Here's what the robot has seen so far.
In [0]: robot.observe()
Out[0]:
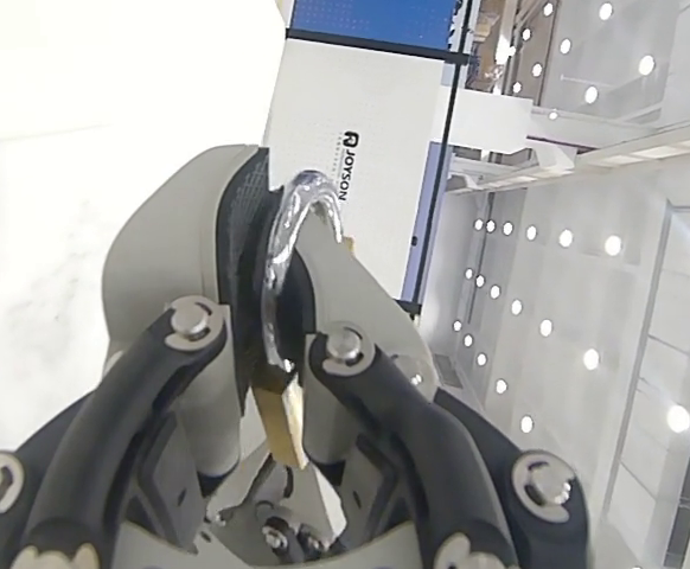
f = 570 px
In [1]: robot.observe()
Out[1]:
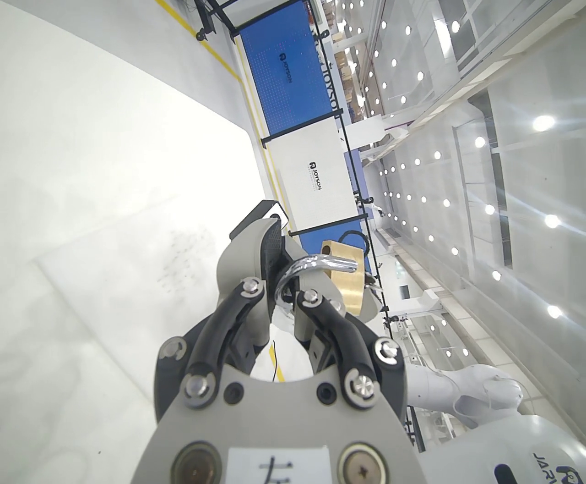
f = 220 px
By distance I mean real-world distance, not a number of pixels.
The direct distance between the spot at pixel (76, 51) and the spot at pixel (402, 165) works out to 730 cm.
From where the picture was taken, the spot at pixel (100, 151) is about 23 cm away.
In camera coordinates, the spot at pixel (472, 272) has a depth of 465 cm.
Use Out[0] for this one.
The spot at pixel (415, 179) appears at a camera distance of 324 cm.
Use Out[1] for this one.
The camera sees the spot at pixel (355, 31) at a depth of 526 cm.
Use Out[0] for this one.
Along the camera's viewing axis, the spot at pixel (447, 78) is 313 cm out.
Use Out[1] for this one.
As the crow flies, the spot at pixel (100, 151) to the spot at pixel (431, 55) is 594 cm.
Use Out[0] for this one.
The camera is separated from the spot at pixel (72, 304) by 33 cm.
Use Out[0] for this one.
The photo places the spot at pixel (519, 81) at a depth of 646 cm.
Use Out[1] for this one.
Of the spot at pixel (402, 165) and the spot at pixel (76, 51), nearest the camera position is the spot at pixel (76, 51).
